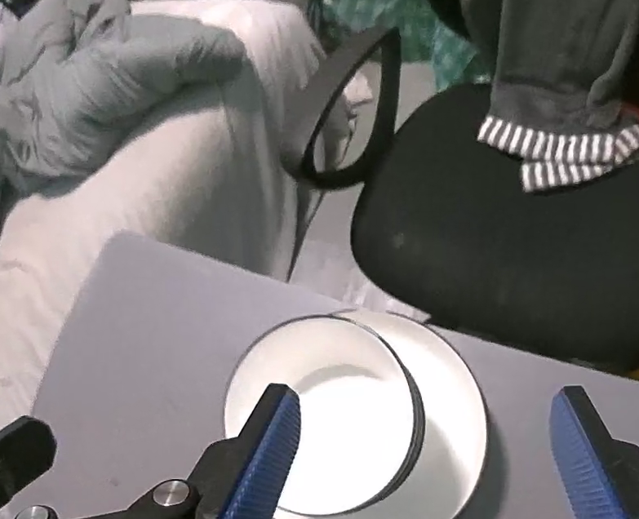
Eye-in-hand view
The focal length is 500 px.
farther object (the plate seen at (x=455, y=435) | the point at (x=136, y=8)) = the point at (x=136, y=8)
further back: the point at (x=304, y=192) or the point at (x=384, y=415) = the point at (x=304, y=192)
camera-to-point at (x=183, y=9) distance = 118.2 cm
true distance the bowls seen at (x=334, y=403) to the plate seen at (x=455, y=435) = 9.5 cm
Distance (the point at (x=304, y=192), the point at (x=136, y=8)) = 75.8 cm
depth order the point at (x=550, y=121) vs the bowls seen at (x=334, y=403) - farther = the point at (x=550, y=121)
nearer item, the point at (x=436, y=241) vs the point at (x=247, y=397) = the point at (x=247, y=397)
